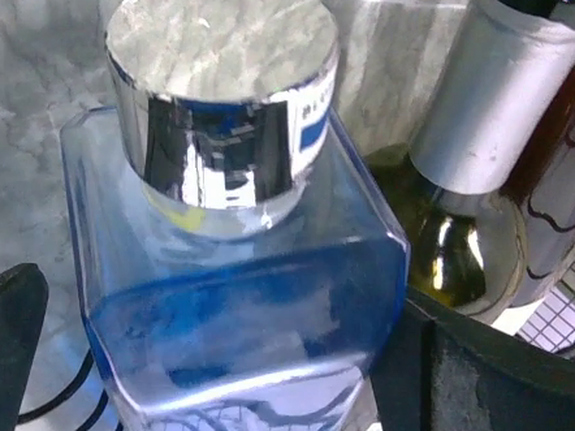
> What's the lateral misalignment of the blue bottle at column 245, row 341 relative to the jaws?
0.010 metres right
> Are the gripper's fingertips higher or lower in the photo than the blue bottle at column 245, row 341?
higher
